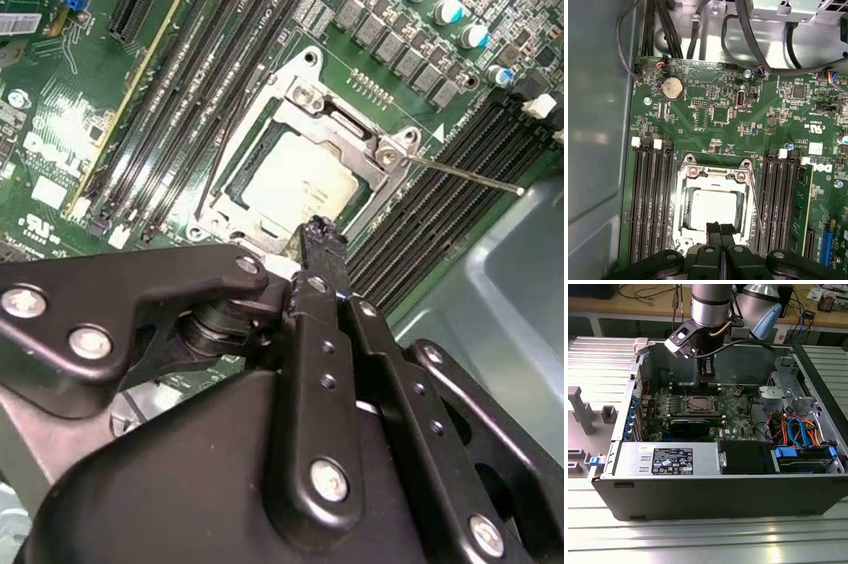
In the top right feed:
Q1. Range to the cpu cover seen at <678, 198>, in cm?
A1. 22.6 centimetres.

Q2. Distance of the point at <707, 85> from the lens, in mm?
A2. 226 millimetres.

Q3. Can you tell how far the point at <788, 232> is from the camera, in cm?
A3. 22.5 centimetres.

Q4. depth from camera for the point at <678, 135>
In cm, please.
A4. 22.7 centimetres.

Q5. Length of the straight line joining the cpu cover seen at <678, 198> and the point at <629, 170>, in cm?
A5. 5.6 centimetres.

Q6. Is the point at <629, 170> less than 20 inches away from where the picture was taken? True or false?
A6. True.

